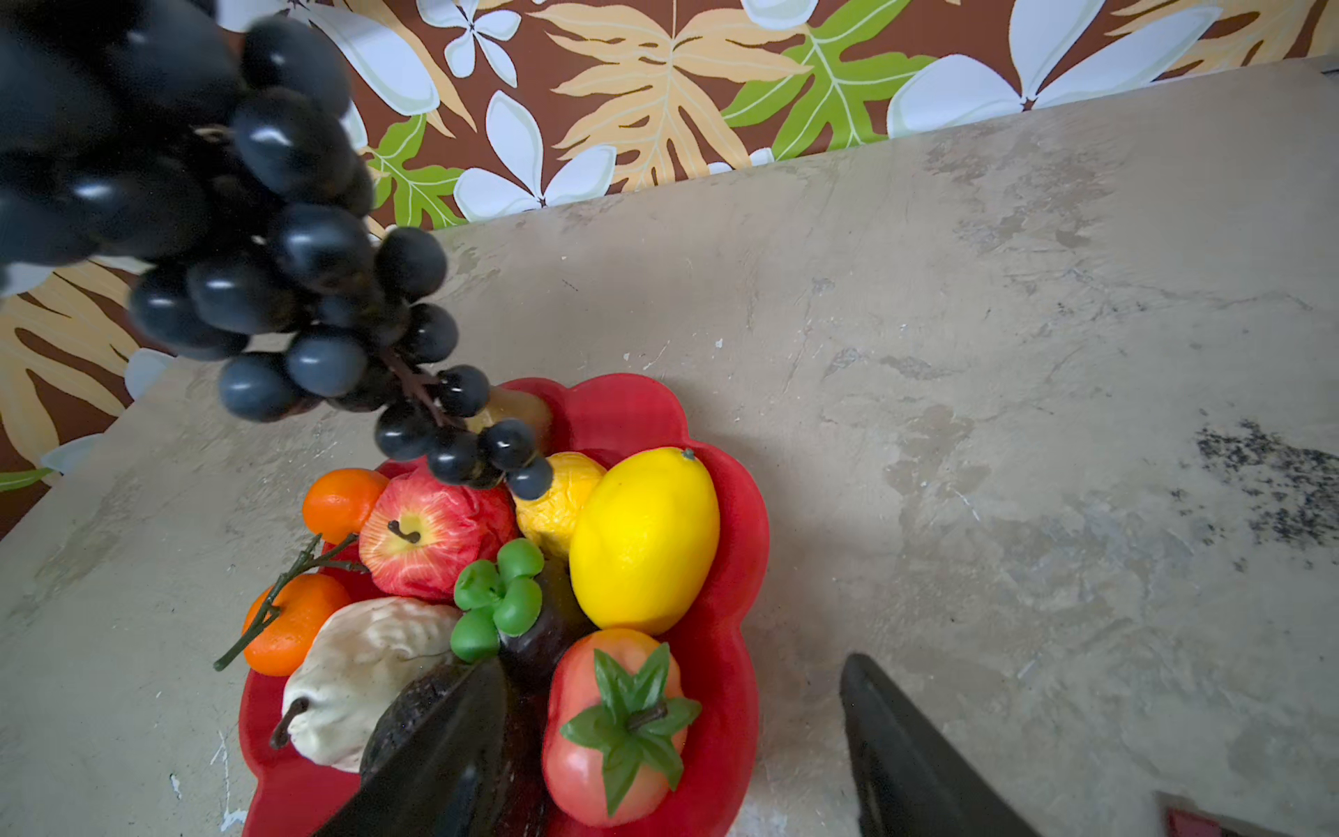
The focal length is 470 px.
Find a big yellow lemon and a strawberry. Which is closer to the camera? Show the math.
Big yellow lemon: pixel (646, 536), depth: about 19.2 cm
Strawberry: pixel (616, 731), depth: about 15.7 cm
Compare the depths: 15.7 < 19.2
Answer: strawberry
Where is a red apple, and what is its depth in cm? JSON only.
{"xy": [427, 536], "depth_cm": 22.5}
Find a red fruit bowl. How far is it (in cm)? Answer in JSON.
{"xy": [731, 653], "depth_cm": 17.5}
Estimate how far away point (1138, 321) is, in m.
0.260
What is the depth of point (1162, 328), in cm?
25.4
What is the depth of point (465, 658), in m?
0.196
